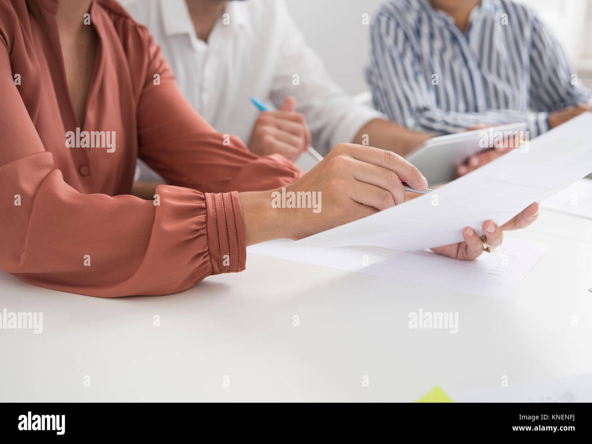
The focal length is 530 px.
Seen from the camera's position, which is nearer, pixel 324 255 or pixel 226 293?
pixel 226 293

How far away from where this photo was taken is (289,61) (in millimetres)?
1755

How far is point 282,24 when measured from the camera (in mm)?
1739

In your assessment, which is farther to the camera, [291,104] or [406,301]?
[291,104]

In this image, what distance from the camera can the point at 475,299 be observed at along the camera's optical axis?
62 cm

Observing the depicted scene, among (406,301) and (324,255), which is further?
(324,255)

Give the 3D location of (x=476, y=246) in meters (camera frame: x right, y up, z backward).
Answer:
(0.23, -0.03, -0.69)

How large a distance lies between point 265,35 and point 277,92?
19cm

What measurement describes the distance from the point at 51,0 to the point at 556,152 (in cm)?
70

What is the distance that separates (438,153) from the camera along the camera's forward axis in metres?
1.05

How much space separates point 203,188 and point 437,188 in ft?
1.67

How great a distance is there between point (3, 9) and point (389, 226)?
22.9 inches

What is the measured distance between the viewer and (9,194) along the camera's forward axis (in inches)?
23.4

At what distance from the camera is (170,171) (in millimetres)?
1011

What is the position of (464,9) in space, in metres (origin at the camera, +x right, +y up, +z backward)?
(0.58, 0.73, -1.84)

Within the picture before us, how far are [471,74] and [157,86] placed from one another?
1.27 metres

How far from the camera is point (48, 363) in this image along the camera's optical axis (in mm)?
488

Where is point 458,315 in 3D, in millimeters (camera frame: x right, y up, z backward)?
(178, -102, -584)

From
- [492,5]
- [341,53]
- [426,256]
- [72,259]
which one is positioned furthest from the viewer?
[341,53]

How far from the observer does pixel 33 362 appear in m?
0.49

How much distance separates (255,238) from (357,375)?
231mm

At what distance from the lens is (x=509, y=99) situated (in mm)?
1873

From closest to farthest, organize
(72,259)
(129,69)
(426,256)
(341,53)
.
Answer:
1. (72,259)
2. (426,256)
3. (129,69)
4. (341,53)
